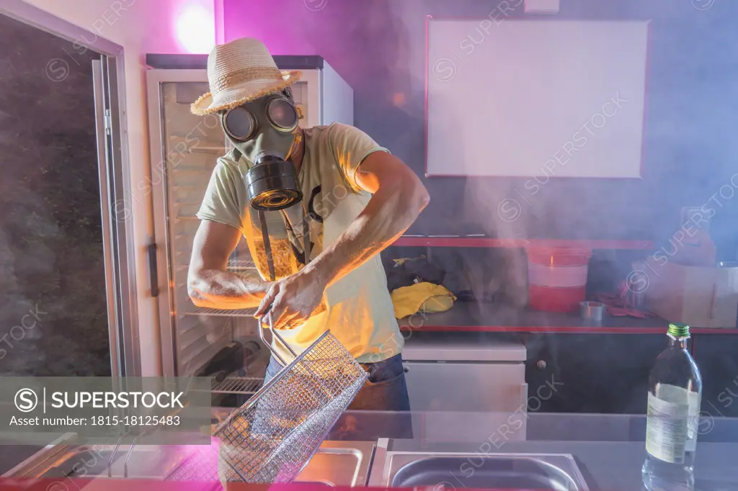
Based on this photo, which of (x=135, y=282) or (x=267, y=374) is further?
(x=135, y=282)

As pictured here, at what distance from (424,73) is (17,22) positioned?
80.3 inches

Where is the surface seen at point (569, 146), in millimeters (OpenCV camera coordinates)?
(1210, -597, 2895)

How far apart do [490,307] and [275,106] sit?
2066mm

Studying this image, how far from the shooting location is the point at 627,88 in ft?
9.29

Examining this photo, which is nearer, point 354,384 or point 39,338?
point 354,384

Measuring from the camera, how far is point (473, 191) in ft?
9.83

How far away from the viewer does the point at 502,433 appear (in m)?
1.23

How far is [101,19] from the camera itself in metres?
2.15

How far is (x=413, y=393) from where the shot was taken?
2551 millimetres

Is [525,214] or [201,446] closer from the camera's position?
[201,446]

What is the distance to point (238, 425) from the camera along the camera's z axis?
0.74 m

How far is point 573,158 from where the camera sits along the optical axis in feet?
9.53

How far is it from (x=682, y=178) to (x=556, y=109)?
0.87 metres

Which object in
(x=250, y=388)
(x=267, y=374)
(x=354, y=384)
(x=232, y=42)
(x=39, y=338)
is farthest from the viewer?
(x=250, y=388)

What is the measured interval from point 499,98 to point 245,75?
6.74ft

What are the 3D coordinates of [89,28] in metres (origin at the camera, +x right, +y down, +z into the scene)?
(-1.21, -0.94, 2.08)

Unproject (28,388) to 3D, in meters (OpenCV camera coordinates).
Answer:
(-1.49, 0.63, 2.11)

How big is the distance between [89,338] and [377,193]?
6.39 ft

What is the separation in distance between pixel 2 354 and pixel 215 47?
173cm

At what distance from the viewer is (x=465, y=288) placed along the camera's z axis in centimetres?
301

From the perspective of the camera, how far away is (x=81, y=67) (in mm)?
2244

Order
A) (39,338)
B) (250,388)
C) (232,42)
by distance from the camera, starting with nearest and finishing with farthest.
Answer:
(232,42)
(39,338)
(250,388)
